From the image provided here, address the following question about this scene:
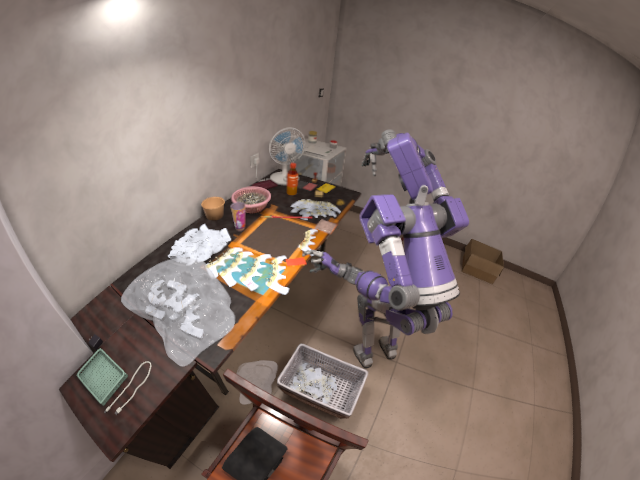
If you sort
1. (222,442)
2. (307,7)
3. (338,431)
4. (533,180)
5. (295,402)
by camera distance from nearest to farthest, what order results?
(338,431) → (222,442) → (295,402) → (307,7) → (533,180)

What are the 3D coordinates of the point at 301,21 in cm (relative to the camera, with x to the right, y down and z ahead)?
(-13.7, -162.1, 155.1)

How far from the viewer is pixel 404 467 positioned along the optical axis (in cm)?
107.5

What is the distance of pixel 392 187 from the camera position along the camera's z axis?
272.3 cm

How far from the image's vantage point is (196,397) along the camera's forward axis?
1.012 m

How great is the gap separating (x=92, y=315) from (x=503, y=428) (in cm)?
241.4

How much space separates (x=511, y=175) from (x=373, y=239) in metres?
1.928

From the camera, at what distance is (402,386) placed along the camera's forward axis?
1501 mm

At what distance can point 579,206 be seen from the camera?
179.4cm

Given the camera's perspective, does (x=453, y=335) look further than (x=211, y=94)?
Yes

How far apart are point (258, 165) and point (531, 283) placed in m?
3.025

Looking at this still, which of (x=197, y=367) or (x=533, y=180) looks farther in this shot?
(x=533, y=180)

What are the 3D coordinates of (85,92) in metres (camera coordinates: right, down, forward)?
(-0.853, -0.536, 0.615)

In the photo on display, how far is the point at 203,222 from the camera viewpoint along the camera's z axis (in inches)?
56.64

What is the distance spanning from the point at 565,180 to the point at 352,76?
2.304 meters

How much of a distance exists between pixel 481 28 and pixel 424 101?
0.907 metres

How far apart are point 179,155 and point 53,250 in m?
0.759

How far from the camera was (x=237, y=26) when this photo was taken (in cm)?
111.2

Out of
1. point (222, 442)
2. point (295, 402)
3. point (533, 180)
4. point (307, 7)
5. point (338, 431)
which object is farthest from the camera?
point (533, 180)

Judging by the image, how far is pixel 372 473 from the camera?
105.4cm

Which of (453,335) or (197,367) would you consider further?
(453,335)

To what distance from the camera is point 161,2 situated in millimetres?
677

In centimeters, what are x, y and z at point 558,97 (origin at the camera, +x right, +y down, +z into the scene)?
(206.5, -123.4, 145.9)
